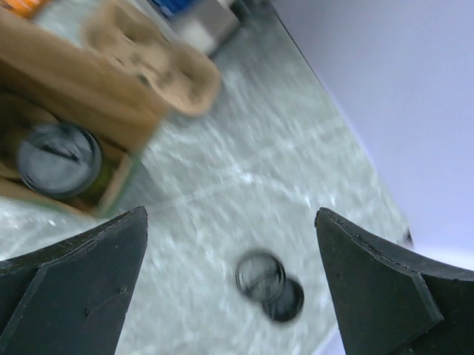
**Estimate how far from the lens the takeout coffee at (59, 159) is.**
roughly 32.0 cm

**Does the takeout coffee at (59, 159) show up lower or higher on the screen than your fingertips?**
higher

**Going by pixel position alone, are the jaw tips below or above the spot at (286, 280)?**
above

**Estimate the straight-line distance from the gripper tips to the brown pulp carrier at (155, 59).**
roughly 38.8 cm

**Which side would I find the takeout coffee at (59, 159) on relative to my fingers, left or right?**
left

